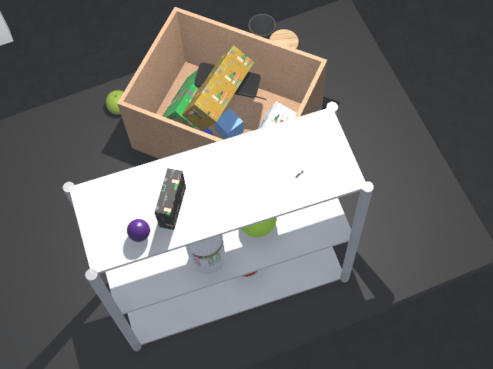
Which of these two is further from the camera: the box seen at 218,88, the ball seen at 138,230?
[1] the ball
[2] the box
2

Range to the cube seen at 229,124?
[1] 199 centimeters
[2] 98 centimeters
1

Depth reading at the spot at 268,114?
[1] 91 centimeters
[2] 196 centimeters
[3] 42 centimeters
2

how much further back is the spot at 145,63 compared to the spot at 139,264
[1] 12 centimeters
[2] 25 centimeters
2

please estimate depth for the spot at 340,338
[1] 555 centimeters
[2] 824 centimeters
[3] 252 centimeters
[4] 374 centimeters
3

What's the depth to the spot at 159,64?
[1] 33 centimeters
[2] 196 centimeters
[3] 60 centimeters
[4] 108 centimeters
2

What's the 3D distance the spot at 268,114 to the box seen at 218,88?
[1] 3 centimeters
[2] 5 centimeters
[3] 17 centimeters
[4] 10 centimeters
3

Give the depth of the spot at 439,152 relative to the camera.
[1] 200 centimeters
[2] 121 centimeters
1

